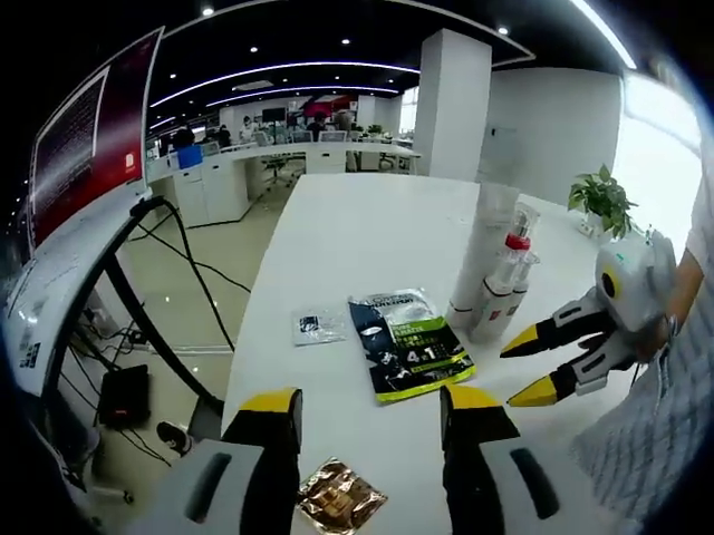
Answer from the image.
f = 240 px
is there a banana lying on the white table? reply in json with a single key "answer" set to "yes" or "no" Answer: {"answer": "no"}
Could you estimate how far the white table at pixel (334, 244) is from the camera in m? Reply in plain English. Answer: It's about 0.44 m away.
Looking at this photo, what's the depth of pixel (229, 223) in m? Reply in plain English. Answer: Estimated at 2.12 m.
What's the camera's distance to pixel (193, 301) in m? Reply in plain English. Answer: I'd estimate 1.24 m.
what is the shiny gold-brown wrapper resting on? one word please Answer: table
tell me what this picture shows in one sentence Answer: a fisheye view of a white table in an office, with a black and green packet, a small white packet, a shiny gold-brown wrapper and some clear bottles on it, plus yellow-tipped gripper fingers in front and another gripper by a person on the right.
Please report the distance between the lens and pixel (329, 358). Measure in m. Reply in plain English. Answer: I'd say 0.25 m.
